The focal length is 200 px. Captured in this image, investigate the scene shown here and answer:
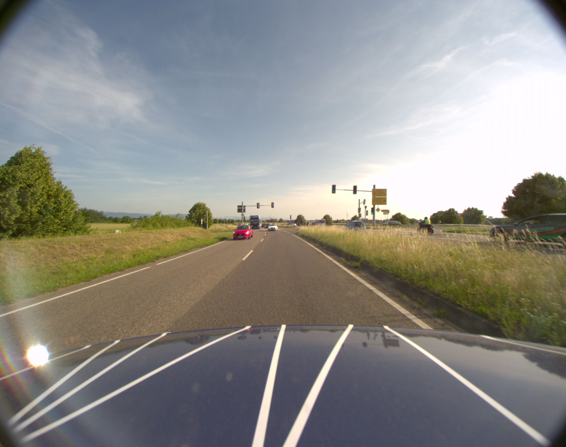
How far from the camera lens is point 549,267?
15.0ft

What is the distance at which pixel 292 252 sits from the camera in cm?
1105

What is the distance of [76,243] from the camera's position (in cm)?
840

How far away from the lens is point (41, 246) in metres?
7.28

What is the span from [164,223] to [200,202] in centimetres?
2873

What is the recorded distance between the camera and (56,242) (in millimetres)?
8486

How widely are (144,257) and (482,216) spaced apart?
10316cm

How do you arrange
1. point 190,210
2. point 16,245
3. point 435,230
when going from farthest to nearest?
point 190,210, point 435,230, point 16,245

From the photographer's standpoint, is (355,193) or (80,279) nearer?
(80,279)

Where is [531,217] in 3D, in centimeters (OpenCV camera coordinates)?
(3100, -109, 2489)

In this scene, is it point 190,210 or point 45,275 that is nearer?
point 45,275

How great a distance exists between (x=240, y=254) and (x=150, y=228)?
415 inches

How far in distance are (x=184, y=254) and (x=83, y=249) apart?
4.53m

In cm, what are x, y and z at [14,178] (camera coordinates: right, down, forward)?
(-1476, -259, 1087)

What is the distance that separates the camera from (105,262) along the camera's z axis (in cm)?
819

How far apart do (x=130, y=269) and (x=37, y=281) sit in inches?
91.9

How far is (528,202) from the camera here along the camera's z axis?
82.1 ft

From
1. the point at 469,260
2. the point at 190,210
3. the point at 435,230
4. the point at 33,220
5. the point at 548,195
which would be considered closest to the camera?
the point at 469,260

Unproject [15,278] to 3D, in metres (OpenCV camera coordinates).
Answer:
(-7.55, 1.48, 5.59)

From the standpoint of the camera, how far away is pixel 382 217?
32.9 m

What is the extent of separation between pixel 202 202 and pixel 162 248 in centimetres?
3860

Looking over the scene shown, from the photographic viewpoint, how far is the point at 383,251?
7.84 meters

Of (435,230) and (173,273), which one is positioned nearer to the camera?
(173,273)
